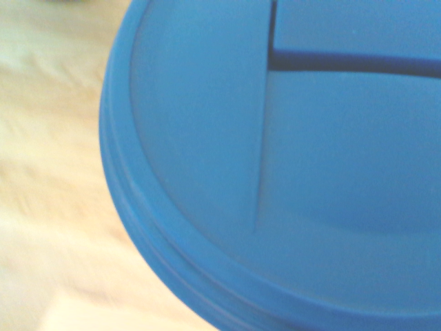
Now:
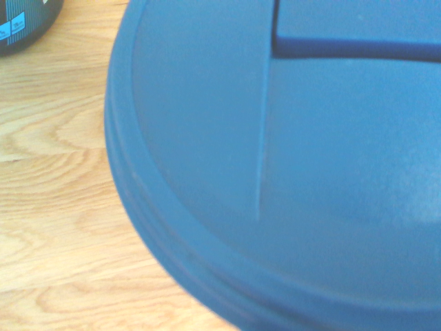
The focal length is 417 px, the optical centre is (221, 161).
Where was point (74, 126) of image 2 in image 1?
[80, 66]
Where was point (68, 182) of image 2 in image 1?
[59, 103]
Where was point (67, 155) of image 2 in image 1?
[67, 84]
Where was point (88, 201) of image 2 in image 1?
[66, 121]
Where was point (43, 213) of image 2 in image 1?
[33, 117]
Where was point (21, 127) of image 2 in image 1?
[45, 52]
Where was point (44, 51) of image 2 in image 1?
[84, 4]
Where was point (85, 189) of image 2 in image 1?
[68, 112]
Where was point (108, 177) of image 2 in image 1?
[87, 110]
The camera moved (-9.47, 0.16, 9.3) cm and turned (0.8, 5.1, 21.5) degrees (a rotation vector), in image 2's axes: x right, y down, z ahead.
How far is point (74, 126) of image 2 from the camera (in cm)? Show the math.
Same point in image 1: (80, 66)
Lens distortion: small
Without the rotation = (80, 66) rotated by (-0.8, -5.1, -21.5) degrees = (13, 136)
Disparity in x = 13 − 74 = -61 px
Pixels from centre = 13 − 221 = -208 px
Depth = (focal length × move right − pixels from centre × move ahead) ÷ disparity = (417 × (-9.47) − (-208) × 9.3) ÷ (-61) = (-3948.99 − (-1934.4)) ÷ (-61) = -2014.59 ÷ (-61) = 33.0 cm
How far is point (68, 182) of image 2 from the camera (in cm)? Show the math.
Same point in image 1: (59, 103)
Lens distortion: small
Without the rotation = (59, 103) rotated by (-0.8, -5.1, -21.5) degrees = (6, 180)
Disparity in x = 6 − 68 = -62 px
Pixels from centre = 6 − 221 = -215 px
Depth = (focal length × move right − pixels from centre × move ahead) ÷ disparity = (417 × (-9.47) − (-215) × 9.3) ÷ (-62) = (-3948.99 − (-1999.5)) ÷ (-62) = -1949.49 ÷ (-62) = 31.4 cm
